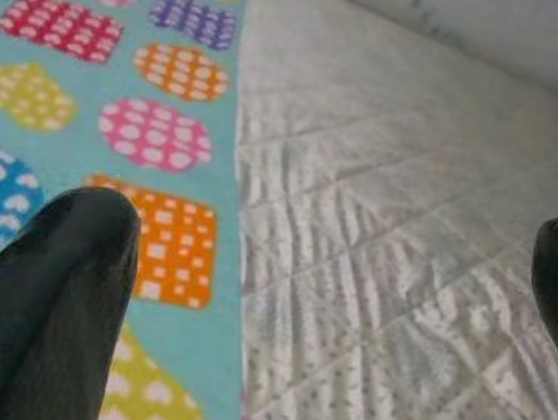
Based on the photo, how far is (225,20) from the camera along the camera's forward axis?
0.993 meters

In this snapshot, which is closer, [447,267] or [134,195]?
[134,195]

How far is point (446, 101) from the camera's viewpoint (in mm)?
1155

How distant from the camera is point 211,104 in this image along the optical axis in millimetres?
793

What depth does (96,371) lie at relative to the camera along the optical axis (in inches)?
3.38

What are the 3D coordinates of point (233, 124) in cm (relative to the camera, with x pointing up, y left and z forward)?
(10.8, 5.6, 78.0)

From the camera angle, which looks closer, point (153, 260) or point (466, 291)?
point (153, 260)

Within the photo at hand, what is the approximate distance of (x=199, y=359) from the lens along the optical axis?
19.61 inches

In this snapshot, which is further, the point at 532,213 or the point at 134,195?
the point at 532,213

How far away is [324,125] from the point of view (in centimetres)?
88.1

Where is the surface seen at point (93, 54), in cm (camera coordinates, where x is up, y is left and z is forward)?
(18.9, 22.5, 76.1)

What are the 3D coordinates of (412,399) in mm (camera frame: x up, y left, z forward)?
(-169, -120, 562)

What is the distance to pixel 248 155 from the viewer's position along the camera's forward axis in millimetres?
744

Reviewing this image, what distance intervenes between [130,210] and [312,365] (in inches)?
18.59

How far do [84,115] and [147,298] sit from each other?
0.815 feet

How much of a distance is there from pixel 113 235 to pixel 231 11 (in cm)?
100.1

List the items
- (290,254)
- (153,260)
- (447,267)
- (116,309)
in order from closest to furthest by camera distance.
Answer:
(116,309) < (153,260) < (290,254) < (447,267)

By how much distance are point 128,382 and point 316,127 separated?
19.63 inches

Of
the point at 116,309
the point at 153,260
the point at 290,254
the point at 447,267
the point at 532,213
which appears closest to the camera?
the point at 116,309

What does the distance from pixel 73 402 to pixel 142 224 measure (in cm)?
51.5

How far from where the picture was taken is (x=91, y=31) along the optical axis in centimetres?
79.8

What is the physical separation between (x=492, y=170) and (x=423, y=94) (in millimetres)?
206

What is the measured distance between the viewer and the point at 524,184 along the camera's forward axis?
40.19 inches
